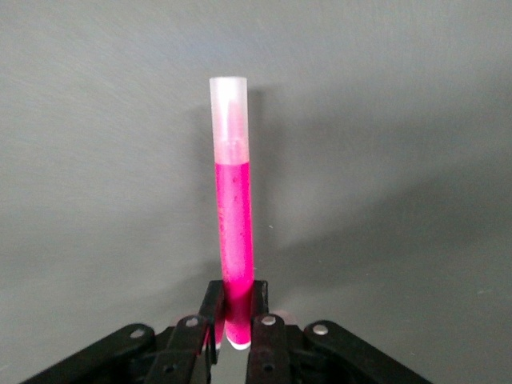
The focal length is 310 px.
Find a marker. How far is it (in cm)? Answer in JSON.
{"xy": [234, 224], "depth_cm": 13.2}
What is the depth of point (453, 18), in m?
0.154
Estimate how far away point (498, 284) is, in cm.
20.0
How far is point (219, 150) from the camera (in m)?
0.125
